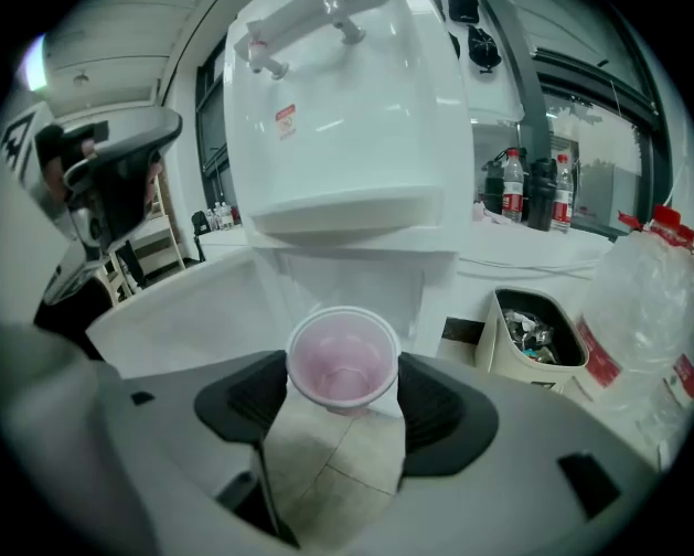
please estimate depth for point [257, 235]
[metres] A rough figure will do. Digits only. 0.22
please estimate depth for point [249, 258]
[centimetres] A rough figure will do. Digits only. 24
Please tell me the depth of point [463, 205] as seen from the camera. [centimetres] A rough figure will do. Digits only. 11
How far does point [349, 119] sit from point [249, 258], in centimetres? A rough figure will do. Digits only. 23
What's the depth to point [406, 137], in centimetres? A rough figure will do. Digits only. 12
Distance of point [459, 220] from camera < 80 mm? No
